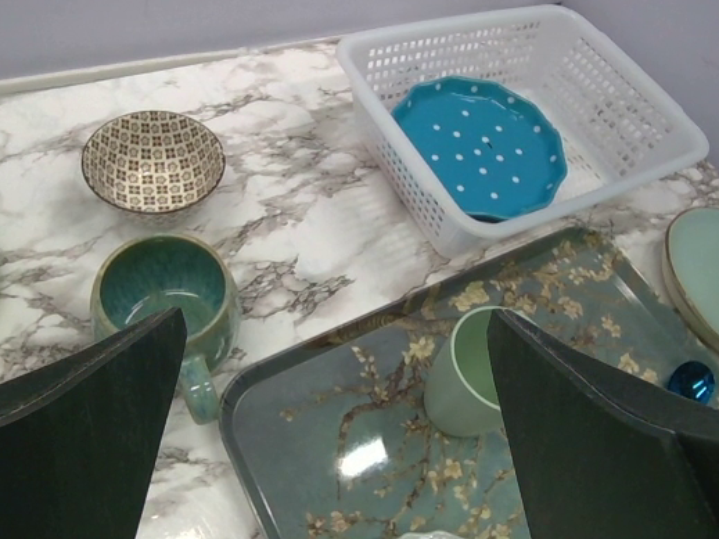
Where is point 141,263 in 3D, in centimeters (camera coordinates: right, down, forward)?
(-16.3, -0.4, 40.6)

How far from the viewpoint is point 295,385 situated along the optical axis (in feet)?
1.45

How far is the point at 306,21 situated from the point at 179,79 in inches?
7.25

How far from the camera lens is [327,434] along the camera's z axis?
42.5cm

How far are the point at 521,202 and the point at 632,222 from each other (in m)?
0.17

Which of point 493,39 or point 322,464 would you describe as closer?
point 322,464

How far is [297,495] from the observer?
15.66 inches

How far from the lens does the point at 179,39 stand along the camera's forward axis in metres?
0.61

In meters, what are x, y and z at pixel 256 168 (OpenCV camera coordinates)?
(-0.106, -0.104, 0.557)

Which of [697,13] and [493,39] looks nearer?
[493,39]

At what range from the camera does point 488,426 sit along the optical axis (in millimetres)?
387

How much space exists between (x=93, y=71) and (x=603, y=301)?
0.59 metres

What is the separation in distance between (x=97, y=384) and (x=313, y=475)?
33.2 cm

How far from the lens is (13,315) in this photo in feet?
1.40

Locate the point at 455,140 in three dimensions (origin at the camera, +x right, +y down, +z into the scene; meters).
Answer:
(0.105, -0.142, 0.592)

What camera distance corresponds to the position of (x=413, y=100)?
0.60 metres

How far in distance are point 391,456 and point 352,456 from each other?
1.21 inches

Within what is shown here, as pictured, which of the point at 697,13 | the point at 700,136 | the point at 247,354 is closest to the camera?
the point at 247,354

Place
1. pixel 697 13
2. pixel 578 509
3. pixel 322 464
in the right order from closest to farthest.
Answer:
pixel 578 509
pixel 322 464
pixel 697 13

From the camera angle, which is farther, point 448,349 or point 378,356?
point 378,356

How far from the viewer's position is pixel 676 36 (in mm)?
756

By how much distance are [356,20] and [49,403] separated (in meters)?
0.72

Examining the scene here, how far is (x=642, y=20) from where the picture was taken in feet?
2.60
